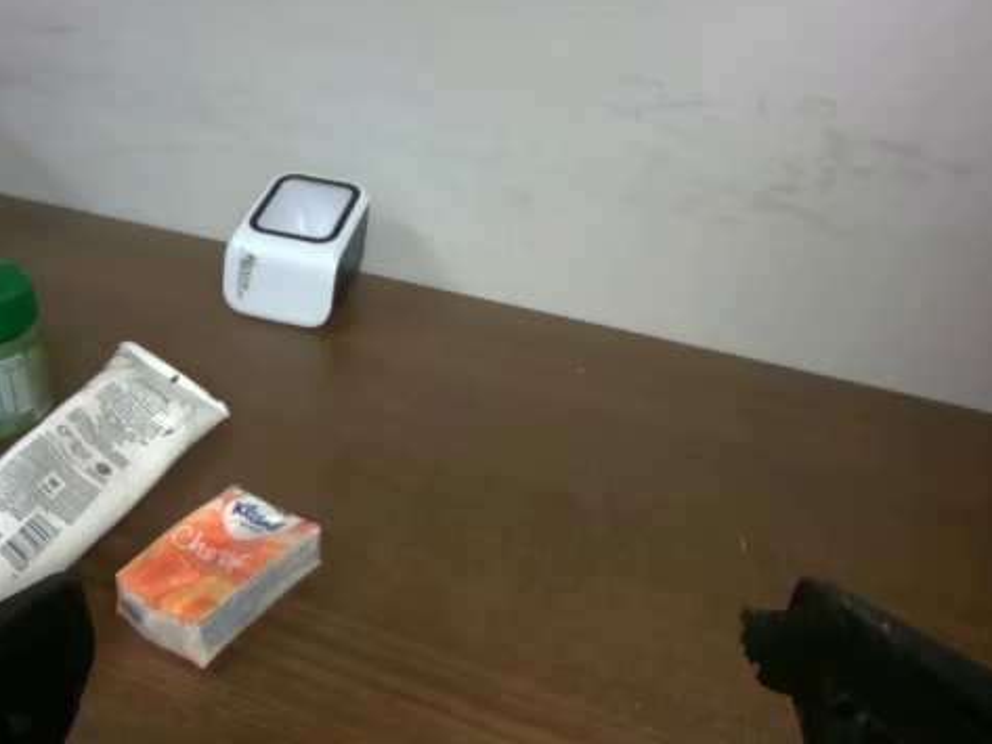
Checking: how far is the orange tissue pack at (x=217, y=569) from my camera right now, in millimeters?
Around 283 millimeters.
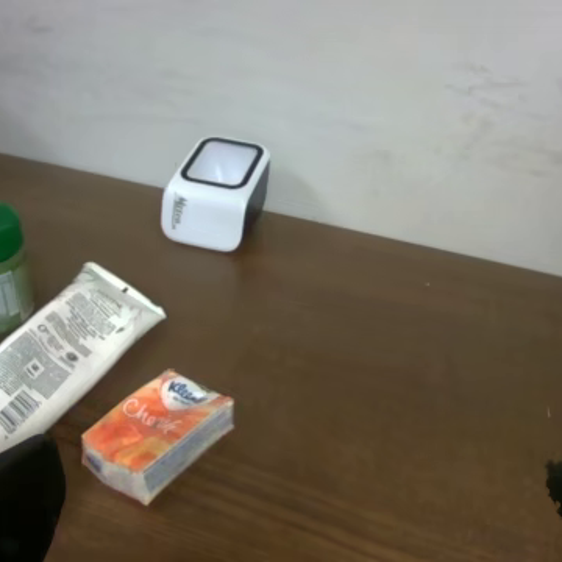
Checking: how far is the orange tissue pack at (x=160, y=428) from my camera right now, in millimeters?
Around 285 millimeters.
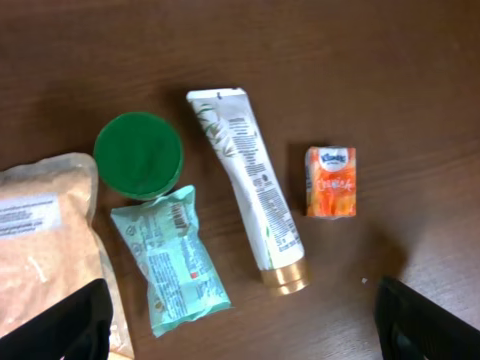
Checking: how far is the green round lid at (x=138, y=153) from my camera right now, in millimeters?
Around 249 millimeters.
